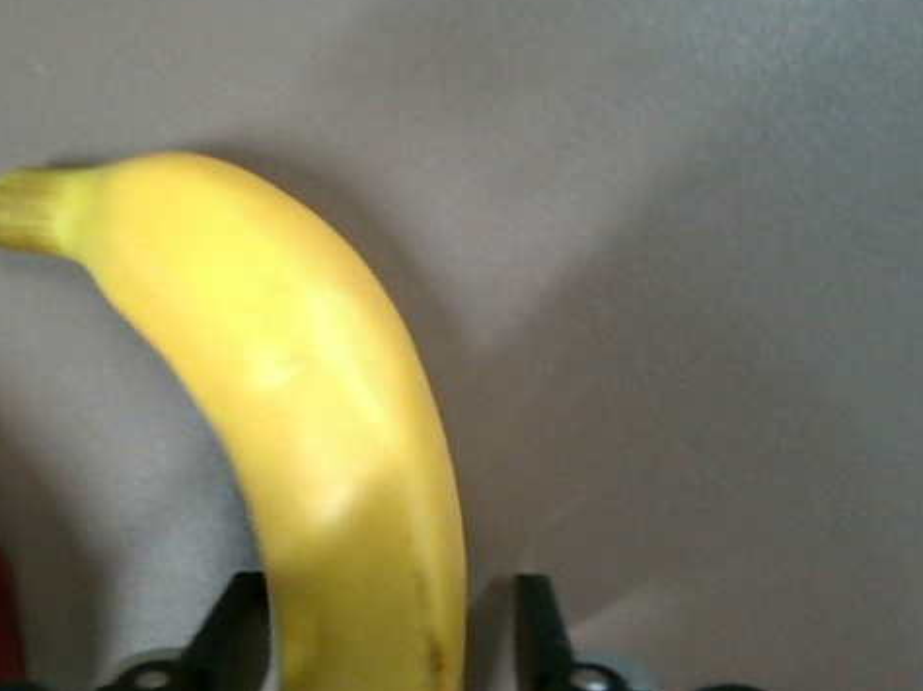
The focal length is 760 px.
> How far do I shift left or right to line up with the banana located at x=318, y=462, in m?
Left: 0.009 meters
